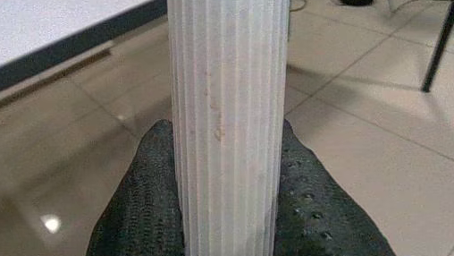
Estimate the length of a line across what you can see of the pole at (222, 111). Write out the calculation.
Physical size: about 2.0 cm
Edge pixels: (173, 111), (282, 111)
Size in the image = 282 - 173 = 109 px
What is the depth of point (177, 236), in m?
0.062
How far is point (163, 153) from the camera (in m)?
0.074
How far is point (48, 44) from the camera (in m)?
0.277
